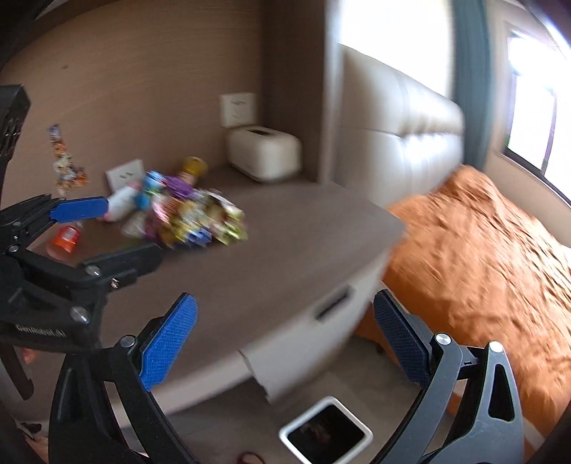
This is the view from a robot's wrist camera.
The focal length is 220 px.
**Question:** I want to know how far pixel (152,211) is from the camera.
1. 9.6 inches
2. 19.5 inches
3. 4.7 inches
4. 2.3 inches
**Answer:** 1.

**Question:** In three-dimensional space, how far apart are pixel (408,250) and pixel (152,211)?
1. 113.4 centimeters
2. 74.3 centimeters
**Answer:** 2.

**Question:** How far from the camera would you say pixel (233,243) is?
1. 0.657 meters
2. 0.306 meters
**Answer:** 2.

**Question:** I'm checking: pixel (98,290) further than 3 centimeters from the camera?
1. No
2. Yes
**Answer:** 2.

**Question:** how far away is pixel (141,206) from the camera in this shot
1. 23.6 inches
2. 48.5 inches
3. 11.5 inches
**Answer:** 3.

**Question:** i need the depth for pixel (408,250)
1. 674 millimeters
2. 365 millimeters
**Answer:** 1.

